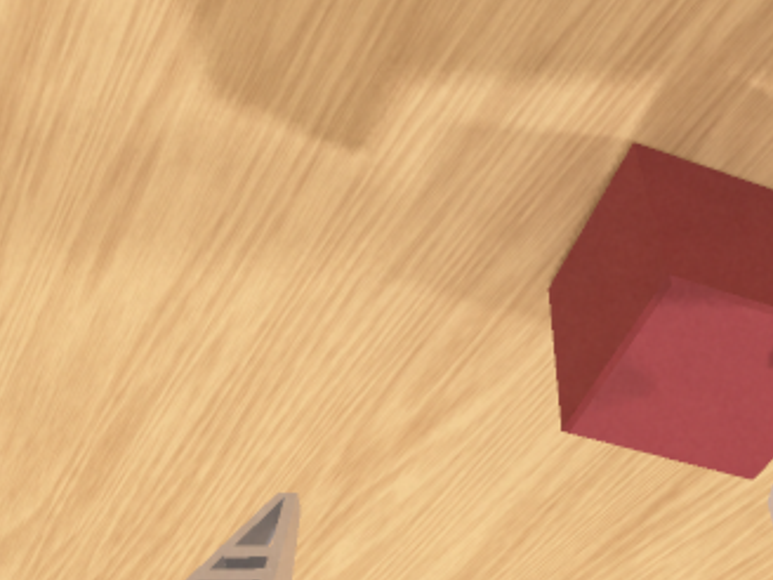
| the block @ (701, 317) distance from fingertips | 4.0 centimetres. |
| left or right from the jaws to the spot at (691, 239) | Right. |
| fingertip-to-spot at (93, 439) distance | 14.2 centimetres. |
